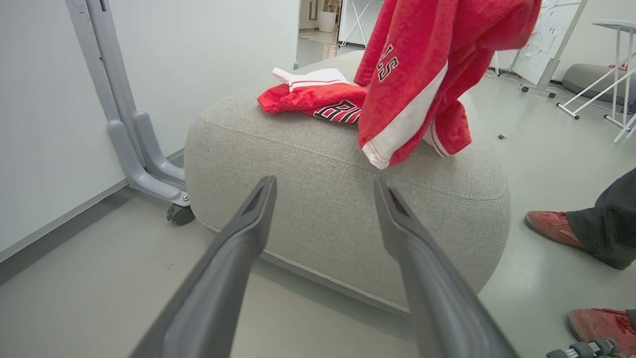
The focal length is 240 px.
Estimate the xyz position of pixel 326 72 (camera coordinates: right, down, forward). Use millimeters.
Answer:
(14, -174, 431)

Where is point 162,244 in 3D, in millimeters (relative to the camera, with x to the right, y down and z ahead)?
(-367, 174, 561)

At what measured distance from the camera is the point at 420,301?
64 mm

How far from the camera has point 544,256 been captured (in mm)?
651

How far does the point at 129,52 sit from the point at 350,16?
3345mm

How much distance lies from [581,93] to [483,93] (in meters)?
1.16

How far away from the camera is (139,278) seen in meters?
0.49

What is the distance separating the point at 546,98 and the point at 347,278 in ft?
9.65

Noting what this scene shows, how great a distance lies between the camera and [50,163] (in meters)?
0.46

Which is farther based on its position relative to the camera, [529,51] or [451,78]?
[529,51]

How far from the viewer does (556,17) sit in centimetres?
217.1

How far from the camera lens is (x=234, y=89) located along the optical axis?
93.3cm

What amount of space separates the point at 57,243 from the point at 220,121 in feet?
1.72

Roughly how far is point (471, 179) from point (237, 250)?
0.34 m

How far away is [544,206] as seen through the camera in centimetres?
84.9

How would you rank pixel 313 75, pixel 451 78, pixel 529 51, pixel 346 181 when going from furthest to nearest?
pixel 529 51 → pixel 313 75 → pixel 346 181 → pixel 451 78

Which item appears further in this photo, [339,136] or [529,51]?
[529,51]

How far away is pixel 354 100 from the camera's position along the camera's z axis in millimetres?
373

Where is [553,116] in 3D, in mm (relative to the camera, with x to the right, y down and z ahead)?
(1783, -412, 1766)

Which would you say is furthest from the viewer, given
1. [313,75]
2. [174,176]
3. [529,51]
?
[529,51]

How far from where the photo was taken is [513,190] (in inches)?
35.83

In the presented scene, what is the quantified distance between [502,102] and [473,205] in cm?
216.7

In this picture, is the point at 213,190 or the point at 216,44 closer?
the point at 213,190
